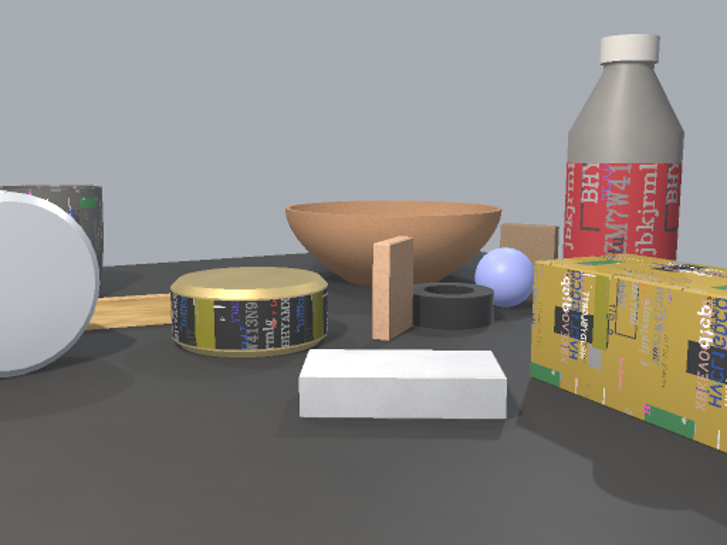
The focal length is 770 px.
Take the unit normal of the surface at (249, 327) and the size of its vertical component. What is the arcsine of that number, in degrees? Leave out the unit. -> 0
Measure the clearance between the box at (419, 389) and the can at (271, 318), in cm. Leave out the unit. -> 5.4
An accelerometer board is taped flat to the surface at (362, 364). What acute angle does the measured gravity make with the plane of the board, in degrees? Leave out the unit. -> 90
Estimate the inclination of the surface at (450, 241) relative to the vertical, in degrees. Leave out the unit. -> 31
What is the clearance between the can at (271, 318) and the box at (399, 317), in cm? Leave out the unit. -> 2.5
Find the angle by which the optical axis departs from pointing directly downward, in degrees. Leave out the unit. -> 81
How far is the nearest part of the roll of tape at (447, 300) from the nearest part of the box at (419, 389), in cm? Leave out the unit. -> 11.4
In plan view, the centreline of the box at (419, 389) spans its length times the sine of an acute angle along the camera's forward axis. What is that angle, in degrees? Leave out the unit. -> 1
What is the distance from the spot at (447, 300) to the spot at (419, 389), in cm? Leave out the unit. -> 15.7
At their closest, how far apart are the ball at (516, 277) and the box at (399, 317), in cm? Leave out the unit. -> 7.1
